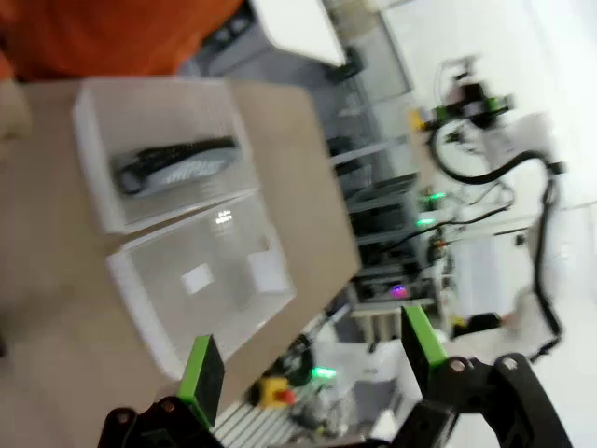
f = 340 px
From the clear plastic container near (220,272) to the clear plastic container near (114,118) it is 0.318 m.
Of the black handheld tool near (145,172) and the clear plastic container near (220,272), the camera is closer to the black handheld tool.
